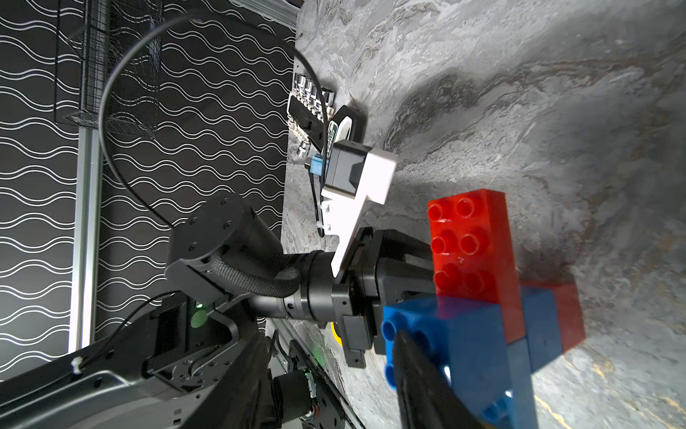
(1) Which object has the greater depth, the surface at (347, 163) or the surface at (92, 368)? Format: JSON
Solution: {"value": "surface at (92, 368)"}
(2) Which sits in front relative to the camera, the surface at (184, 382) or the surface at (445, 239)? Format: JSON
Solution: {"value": "surface at (445, 239)"}
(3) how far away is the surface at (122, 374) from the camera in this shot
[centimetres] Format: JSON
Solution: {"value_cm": 18.7}
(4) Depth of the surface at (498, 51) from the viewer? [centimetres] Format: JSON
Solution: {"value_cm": 19.7}
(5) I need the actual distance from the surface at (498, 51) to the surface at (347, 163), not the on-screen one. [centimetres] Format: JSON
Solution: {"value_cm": 16.0}
